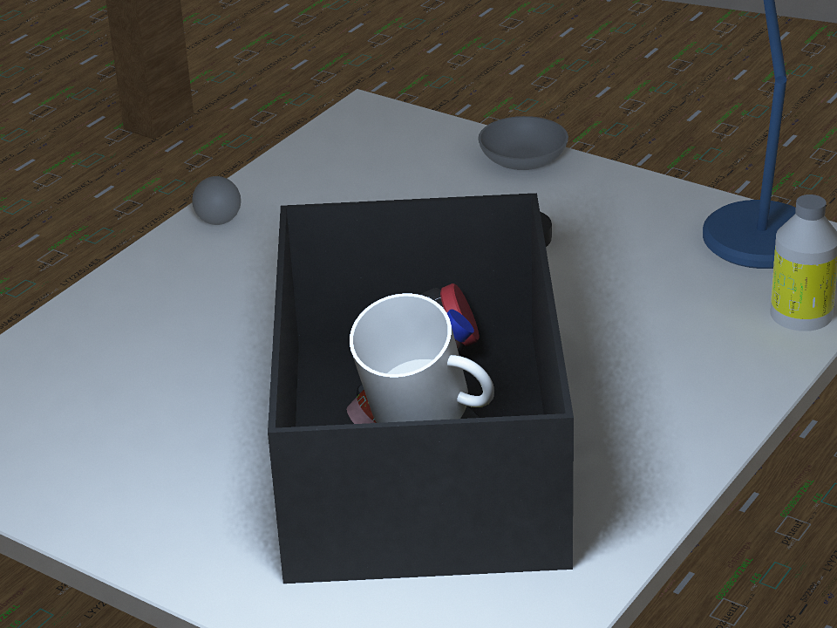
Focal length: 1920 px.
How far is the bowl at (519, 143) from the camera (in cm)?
231.7
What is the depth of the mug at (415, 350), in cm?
168.5
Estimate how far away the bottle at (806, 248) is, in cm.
206.2
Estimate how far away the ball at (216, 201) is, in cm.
220.0
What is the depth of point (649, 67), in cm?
462.7
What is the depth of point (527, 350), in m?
2.005
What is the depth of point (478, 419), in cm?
163.1
